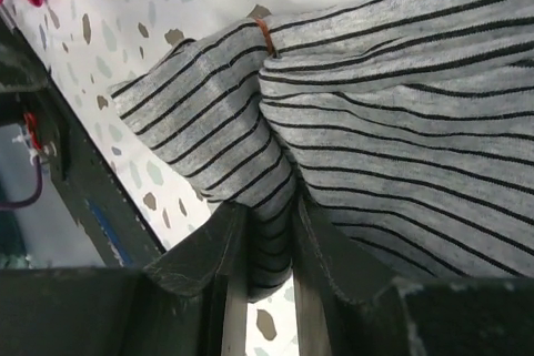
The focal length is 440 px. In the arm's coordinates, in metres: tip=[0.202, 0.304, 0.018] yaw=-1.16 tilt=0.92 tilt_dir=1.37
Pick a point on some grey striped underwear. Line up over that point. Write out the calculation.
Grey striped underwear: at (443, 111)
Spot straight below the gripper: (298, 183)
Offset right in the picture: about 0.055 m
Offset up in the picture: about 0.043 m
Picture right, in the arm's axes = (cos(yaw), sin(yaw)) = (cos(-1.16), sin(-1.16)) = (0.399, -0.917)
Picture up, in the arm's axes = (-sin(yaw), cos(yaw)) = (0.917, 0.399)
Move = offset right * picture right + offset up * picture up = 0.055 * (0.399, -0.917) + 0.043 * (0.917, 0.399) = (0.061, -0.033) m
New position = tip + move = (0.202, 0.304) + (0.061, -0.033) = (0.263, 0.271) m
Length of the move = sqrt(0.061^2 + (-0.033)^2) = 0.069 m
Lined up before moving (within 0.02 m)? 0.069 >= 0.02, so no
